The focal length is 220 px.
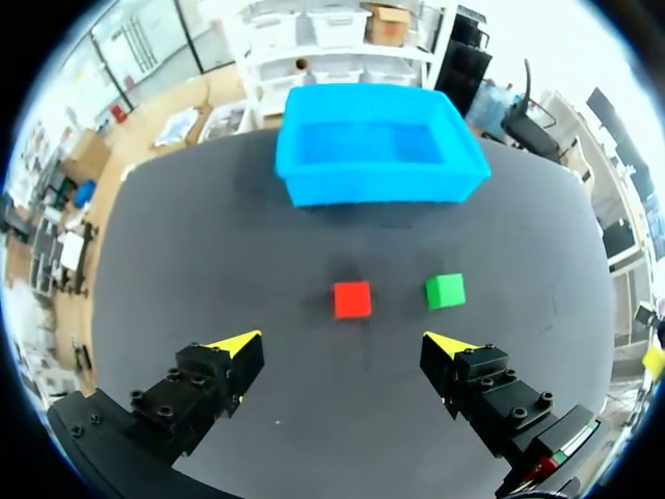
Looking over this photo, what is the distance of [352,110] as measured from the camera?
0.900ft

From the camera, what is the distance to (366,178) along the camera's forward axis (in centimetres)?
20.5

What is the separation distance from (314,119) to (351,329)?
0.960 feet

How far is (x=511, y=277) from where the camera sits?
22.7 cm

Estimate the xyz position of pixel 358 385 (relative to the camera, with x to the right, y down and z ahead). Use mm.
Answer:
(17, 130, 190)

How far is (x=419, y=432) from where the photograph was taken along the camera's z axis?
0.558ft

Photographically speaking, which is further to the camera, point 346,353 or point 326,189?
point 326,189

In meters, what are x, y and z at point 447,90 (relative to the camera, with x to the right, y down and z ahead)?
(0.736, -1.144, 1.084)

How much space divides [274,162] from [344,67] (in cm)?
126.0

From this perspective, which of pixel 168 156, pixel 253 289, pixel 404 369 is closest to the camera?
pixel 404 369

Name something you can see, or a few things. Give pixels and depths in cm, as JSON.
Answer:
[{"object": "blue box", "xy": [313, 177], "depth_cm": 19.8}, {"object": "red cube", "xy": [352, 299], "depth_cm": 18.9}, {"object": "green cube", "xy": [446, 292], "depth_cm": 19.3}]

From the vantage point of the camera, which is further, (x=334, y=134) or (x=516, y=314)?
(x=334, y=134)

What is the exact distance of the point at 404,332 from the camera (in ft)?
0.681

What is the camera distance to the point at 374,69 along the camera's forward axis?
39.45 inches

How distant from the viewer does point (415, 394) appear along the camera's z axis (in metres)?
0.186

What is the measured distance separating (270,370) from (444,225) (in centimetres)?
25.6

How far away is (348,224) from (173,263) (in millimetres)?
230

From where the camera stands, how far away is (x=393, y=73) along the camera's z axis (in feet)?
3.283
